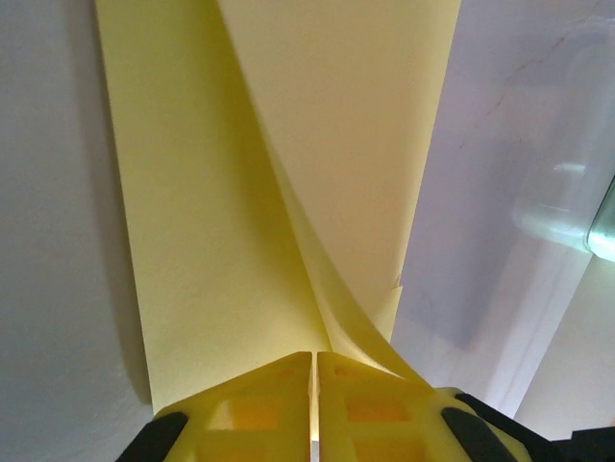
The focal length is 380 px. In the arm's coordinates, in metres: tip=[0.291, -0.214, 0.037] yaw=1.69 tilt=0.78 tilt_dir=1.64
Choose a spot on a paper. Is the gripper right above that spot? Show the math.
Paper: at (241, 213)
Spot straight below the gripper: (269, 336)
Gap right in the image ≈ -0.004 m
Gap up in the image ≈ 0.039 m
Image right, in the arm's axes = (cos(yaw), sin(yaw)) = (cos(1.69), sin(1.69)) = (-0.119, 0.993)
Image up, in the arm's axes = (-sin(yaw), cos(yaw)) = (-0.993, -0.119)
Move = gap right * image right + gap up * image up = -0.004 * (-0.119, 0.993) + 0.039 * (-0.993, -0.119) = (-0.038, -0.009) m
Goal = tip + move = (0.291, -0.214) + (-0.038, -0.009) = (0.253, -0.223) m
Distance to move = sqrt((-0.038)^2 + (-0.009)^2) = 0.039 m
Lined up (within 0.02 m)? 0.039 >= 0.02, so no
